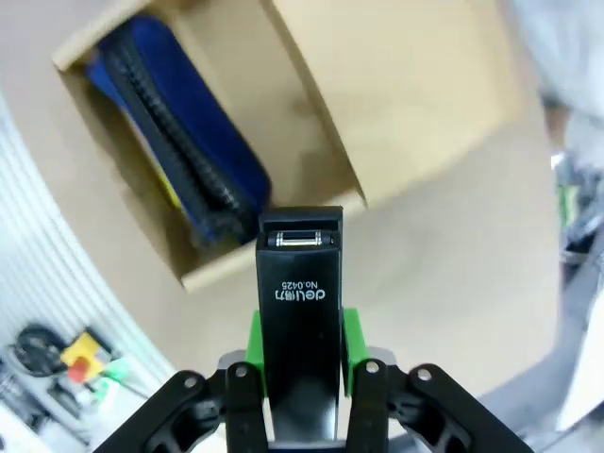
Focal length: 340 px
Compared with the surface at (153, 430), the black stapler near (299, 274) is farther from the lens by 2.7 centimeters.
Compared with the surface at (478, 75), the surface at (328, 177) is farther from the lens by 8.8 centimeters.
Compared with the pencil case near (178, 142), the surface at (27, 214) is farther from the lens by 23.8 centimeters.
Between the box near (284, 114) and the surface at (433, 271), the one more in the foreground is the box near (284, 114).
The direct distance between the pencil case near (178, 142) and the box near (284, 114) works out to 13.0 centimeters.
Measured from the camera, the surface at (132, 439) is 7.1 centimeters away.
